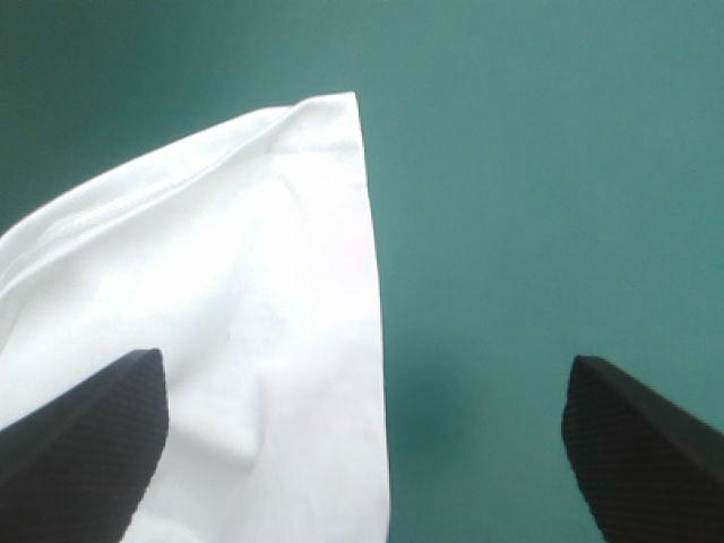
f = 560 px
The spot at pixel (59, 273) appears at a camera distance of 0.206 m.
From the camera's viewpoint, the closer of the spot at pixel (210, 446) and the spot at pixel (589, 397) is the spot at pixel (589, 397).
The camera sees the spot at pixel (311, 63) at a depth of 0.236 m.
Seen from the camera, the spot at pixel (353, 301) lies at a depth of 0.219 m.
The estimated depth of the spot at pixel (80, 32) from the camera is 0.234 m.
